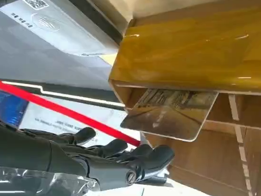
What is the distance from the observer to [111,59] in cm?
31.7

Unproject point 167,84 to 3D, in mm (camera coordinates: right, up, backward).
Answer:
(27, 10, -150)

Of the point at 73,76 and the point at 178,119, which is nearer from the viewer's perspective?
the point at 178,119

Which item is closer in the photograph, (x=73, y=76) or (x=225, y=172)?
(x=225, y=172)

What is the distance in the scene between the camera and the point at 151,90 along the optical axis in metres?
0.161

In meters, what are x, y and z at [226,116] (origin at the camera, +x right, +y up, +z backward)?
(0.067, -0.013, -0.147)

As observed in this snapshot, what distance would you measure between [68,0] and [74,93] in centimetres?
446.1

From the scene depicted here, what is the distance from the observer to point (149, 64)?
0.547 feet

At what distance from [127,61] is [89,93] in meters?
4.106

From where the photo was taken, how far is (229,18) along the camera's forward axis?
0.452 feet

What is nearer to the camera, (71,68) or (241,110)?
(241,110)

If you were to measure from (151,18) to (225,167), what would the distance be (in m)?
0.169

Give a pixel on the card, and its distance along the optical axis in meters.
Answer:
(170,114), 0.131 meters

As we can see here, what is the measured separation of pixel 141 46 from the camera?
17.8 centimetres

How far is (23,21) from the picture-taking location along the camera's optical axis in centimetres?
20.4

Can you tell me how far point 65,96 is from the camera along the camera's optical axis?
4620mm

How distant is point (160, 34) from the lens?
0.558 feet
